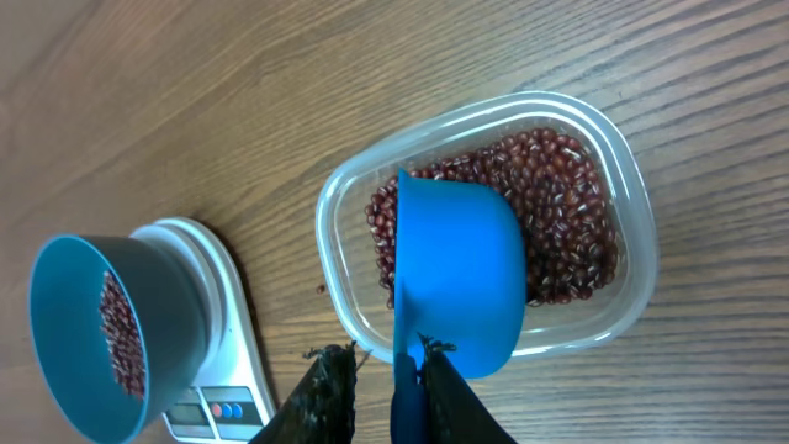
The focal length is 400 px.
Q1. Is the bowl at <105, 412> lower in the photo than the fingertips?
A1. yes

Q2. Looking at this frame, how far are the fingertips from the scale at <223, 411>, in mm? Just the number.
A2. 345

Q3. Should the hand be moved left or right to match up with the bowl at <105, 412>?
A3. left

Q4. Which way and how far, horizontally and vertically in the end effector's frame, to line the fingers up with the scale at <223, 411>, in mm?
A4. left: 156 and down: 243

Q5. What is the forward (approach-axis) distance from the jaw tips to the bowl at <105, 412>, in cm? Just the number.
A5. 16.6

